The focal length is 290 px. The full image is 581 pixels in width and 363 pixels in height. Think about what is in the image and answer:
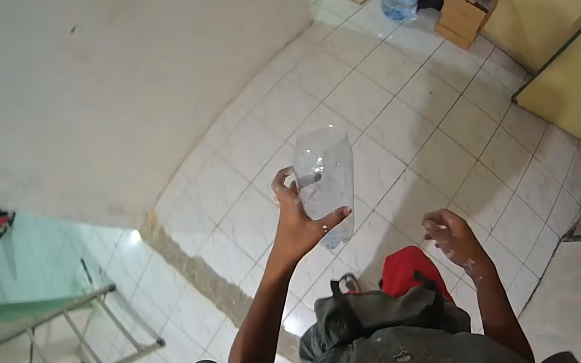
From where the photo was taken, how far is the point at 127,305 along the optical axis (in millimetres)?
1605

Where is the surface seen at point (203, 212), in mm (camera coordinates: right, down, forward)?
(-505, 168, 1606)

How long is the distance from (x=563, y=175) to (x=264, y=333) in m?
1.929

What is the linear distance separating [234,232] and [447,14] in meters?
1.788

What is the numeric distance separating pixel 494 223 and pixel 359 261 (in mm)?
798

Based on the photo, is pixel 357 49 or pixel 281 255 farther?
pixel 357 49

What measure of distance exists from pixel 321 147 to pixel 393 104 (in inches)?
53.02

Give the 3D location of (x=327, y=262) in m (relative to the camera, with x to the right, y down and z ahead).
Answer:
(0.180, 0.417, 1.440)

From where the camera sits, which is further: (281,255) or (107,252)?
(107,252)

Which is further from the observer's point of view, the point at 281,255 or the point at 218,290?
the point at 218,290

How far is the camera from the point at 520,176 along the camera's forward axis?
1.285 metres

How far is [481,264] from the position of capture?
349mm

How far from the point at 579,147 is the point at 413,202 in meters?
1.359

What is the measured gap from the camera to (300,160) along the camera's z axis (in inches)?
15.57

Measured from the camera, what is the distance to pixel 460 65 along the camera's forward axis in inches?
59.38

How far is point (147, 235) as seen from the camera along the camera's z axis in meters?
1.696

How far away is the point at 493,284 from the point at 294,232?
0.311 m

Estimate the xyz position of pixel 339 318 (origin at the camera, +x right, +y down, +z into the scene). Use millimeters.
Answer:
(78, 239, 461)

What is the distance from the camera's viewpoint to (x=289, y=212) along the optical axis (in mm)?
410

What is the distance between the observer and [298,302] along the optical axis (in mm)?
1442

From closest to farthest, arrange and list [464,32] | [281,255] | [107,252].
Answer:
[281,255]
[464,32]
[107,252]

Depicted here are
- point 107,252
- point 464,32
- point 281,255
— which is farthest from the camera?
point 107,252

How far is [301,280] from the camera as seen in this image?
4.779 feet
